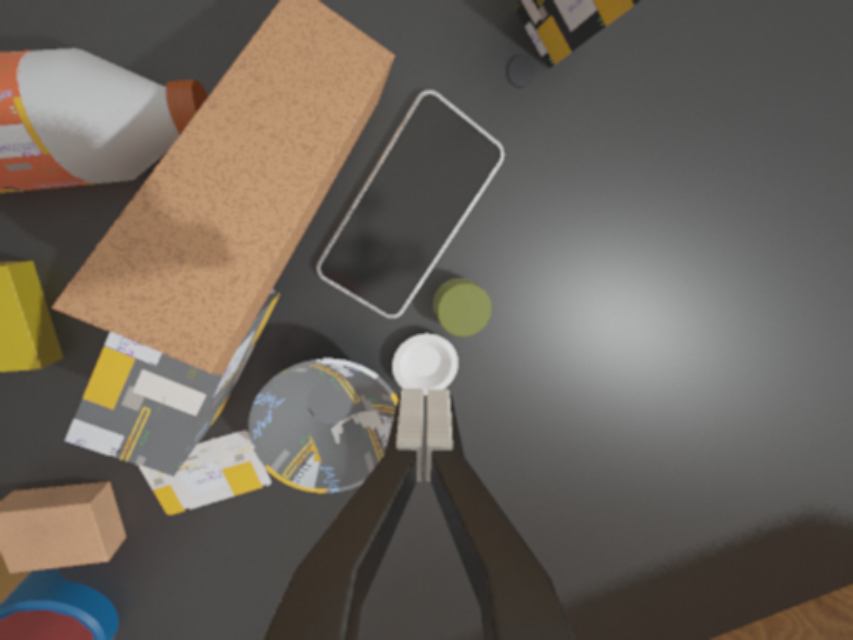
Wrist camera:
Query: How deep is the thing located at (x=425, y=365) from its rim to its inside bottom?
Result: 0.9 centimetres.
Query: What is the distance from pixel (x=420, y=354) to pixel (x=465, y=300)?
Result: 5.9 centimetres.
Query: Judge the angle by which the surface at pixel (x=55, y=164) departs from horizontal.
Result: 48°.
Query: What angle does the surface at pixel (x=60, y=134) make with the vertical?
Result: 68°.
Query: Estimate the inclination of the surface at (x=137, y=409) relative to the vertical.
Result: 90°.
